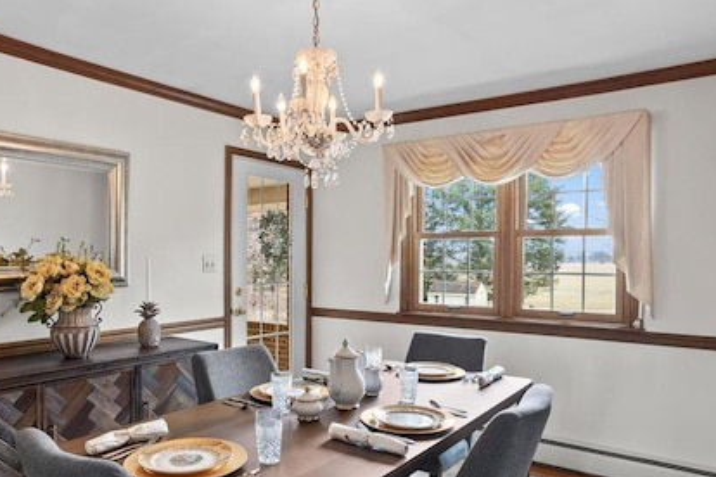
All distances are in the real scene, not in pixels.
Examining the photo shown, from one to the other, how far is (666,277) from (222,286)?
288 centimetres

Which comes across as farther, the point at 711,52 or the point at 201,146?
the point at 201,146

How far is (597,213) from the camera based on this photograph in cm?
368

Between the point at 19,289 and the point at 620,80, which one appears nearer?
the point at 19,289

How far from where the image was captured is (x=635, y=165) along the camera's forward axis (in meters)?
3.42

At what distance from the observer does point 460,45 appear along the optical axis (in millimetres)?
3026

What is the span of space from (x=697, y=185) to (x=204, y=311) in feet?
10.4

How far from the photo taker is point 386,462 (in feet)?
5.27

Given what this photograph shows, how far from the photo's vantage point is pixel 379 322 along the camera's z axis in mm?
4449

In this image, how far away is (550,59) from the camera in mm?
3240

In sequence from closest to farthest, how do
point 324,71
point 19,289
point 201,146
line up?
point 324,71 < point 19,289 < point 201,146

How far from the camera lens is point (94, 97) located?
3.27 meters

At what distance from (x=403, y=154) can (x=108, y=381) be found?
2.61 metres

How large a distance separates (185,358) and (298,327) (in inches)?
62.9

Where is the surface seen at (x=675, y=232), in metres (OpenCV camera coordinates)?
(1.83, -0.03, 3.34)

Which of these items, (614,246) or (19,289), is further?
(614,246)

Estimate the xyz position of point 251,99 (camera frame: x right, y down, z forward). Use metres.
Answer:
(-0.75, -0.96, 3.94)

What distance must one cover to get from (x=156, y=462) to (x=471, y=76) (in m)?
2.87

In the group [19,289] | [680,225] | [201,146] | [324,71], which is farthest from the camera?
[201,146]

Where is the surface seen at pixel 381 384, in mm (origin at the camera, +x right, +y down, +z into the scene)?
(97, 629, 2379)

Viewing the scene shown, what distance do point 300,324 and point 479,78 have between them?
239 centimetres

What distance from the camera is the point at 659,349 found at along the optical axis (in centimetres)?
336

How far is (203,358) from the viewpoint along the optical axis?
2.41m
